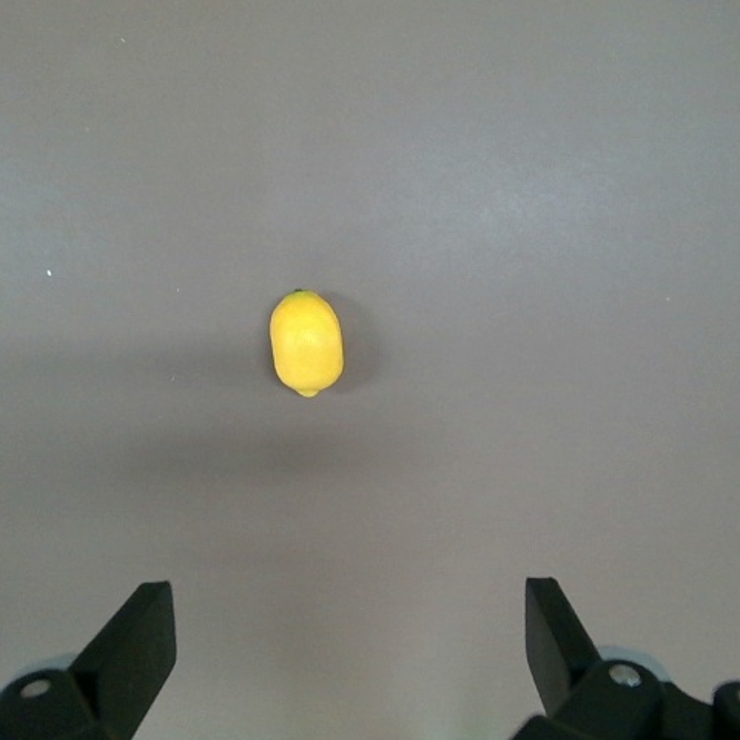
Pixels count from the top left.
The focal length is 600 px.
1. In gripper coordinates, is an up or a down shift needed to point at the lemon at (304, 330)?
up
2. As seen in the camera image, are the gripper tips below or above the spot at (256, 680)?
above
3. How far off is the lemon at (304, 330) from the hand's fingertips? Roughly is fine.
approx. 14in
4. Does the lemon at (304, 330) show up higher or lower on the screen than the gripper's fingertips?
higher
